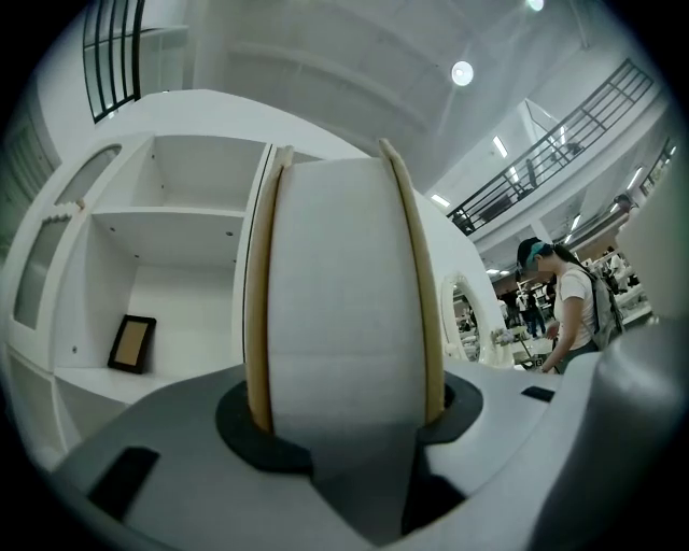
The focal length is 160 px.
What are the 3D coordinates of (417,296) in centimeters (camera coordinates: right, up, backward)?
(3.5, -1.1, -7.6)

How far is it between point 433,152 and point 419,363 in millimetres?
5517

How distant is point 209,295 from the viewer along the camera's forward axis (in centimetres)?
36.7

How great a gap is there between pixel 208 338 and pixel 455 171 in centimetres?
601.3

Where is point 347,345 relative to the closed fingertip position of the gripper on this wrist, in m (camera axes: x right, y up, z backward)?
(-0.008, 0.021, 0.040)

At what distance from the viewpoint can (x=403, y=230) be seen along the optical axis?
0.279ft

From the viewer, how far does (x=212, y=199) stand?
1.496 feet

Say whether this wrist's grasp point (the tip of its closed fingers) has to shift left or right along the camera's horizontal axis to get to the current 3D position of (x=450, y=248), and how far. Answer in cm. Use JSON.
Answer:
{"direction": "right", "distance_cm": 88.1}

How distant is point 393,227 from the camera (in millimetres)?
85

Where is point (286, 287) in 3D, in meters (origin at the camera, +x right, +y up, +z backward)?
(-0.029, -0.007, -0.077)

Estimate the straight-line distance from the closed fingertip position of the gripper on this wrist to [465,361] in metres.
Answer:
0.90

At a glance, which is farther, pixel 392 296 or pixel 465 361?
pixel 465 361

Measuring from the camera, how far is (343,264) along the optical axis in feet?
0.26

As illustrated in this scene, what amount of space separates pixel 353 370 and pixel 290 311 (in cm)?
4.0

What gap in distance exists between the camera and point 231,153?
367 millimetres

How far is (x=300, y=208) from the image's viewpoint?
0.09 metres

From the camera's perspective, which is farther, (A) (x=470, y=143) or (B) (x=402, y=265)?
(A) (x=470, y=143)

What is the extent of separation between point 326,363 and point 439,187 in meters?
5.93

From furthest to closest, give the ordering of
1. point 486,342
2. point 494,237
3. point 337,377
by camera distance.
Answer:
point 494,237 > point 486,342 > point 337,377

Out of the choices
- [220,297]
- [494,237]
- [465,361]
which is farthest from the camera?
[494,237]

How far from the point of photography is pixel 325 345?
7.0cm

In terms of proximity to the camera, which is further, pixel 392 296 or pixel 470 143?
pixel 470 143

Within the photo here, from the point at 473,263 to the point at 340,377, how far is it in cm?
190.9

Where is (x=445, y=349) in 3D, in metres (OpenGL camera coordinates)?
(0.493, -0.378, -0.695)

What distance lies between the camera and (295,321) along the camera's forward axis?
7.3 centimetres

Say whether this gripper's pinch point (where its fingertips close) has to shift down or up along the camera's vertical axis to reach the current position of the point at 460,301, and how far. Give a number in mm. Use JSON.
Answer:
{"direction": "down", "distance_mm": 136}

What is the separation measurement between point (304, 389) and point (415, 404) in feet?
0.17
